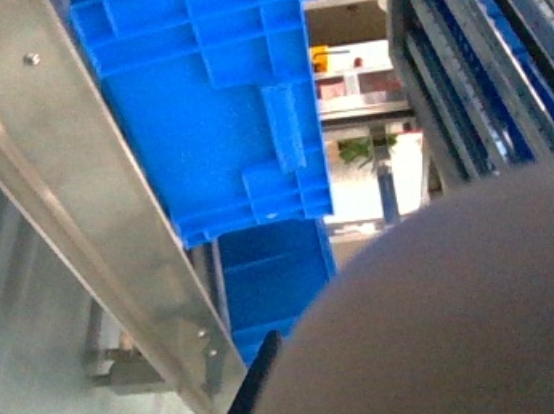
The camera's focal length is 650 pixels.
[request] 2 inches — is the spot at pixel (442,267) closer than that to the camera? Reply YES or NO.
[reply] NO.
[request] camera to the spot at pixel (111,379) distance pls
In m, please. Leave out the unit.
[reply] 1.228
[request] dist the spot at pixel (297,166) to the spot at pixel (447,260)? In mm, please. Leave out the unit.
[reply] 486
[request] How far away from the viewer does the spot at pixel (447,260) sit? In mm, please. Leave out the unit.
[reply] 75
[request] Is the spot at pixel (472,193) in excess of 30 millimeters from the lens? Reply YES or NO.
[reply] YES.
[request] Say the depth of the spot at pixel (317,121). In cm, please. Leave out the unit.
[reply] 53.3
